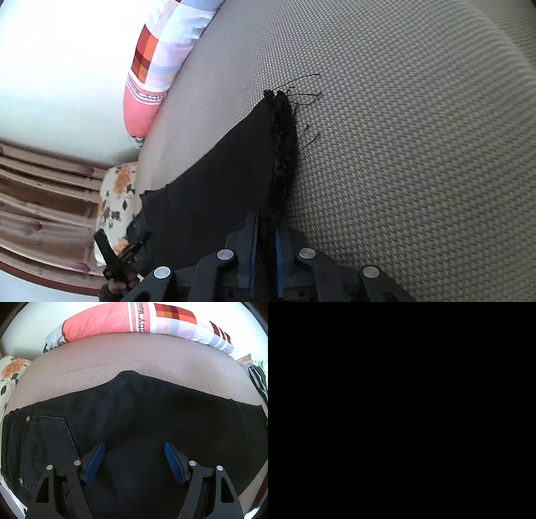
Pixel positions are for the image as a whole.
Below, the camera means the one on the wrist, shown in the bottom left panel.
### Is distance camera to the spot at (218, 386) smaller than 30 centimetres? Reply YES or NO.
YES

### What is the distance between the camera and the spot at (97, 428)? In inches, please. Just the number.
4.8

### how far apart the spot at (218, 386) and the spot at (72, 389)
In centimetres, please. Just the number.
33.0

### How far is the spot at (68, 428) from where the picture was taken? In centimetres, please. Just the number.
11.7

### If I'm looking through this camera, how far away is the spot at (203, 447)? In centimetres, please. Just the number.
11.5

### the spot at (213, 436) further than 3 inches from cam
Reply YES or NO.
YES

